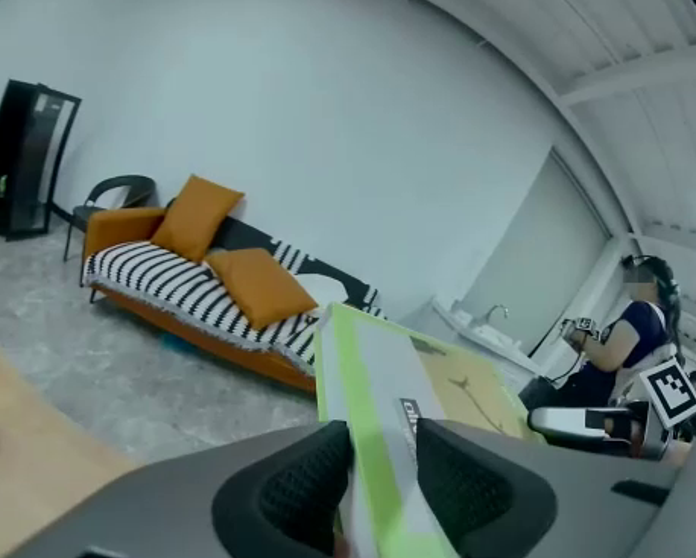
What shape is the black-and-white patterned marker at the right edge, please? The marker is square.
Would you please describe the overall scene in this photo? The photo shows a bright room with pale walls and a grey floor, seen at a tilt past a dark gripper in the foreground. An orange sofa with a striped cover and cushions stands against the wall, with a dark chair beside it. On the right, a person with long dark hair is near a counter with a tap.
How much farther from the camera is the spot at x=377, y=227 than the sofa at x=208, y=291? Close to 0.49 m.
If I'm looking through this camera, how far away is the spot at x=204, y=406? The spot at x=204, y=406 sits about 0.92 m away.
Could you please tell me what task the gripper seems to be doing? The gripper seems to be holding or picking up a flat item with a light green border.
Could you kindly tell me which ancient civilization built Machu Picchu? Machu Picchu was built by the Inca civilization.
